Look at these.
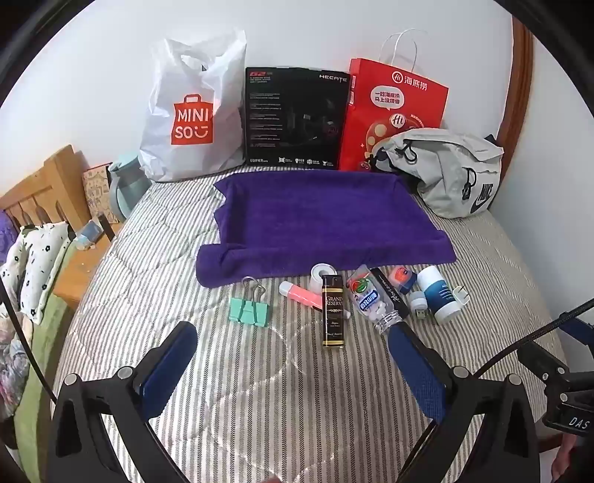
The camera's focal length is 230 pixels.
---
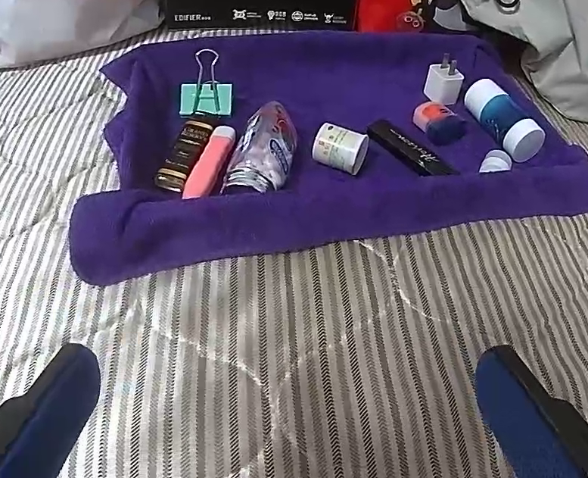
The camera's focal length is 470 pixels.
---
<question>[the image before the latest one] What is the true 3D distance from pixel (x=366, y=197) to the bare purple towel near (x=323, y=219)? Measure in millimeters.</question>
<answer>125</answer>
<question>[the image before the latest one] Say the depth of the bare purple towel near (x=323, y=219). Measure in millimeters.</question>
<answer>362</answer>
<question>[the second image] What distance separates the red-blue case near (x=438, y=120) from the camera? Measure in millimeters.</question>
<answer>344</answer>
